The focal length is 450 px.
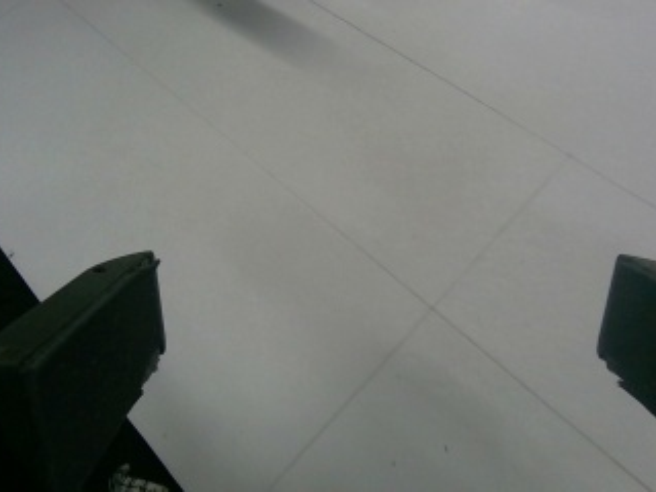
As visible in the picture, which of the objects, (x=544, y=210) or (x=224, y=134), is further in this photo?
(x=224, y=134)

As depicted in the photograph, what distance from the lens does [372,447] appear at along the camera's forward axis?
15.7cm

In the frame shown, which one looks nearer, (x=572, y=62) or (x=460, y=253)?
(x=460, y=253)

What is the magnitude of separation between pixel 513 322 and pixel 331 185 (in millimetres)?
95

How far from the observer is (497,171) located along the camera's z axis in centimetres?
19.3

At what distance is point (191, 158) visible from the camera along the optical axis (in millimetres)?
215

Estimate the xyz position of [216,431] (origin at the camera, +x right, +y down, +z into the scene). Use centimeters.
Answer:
(-4.1, 6.9, 16.6)

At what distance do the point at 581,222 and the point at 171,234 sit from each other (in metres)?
0.175

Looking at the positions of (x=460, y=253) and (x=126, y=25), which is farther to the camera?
(x=126, y=25)

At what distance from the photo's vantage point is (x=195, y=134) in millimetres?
221

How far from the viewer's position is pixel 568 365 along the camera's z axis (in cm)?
15.9

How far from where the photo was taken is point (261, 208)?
0.200 m

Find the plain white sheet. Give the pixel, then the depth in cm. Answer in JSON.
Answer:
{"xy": [396, 206], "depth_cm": 19.2}

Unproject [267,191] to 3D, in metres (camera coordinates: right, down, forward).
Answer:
(-0.027, -0.025, 0.203)

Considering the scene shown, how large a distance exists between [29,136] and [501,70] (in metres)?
0.241

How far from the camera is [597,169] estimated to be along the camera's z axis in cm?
18.8

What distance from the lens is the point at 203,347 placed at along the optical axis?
0.179 metres

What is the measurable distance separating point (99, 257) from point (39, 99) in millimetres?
109
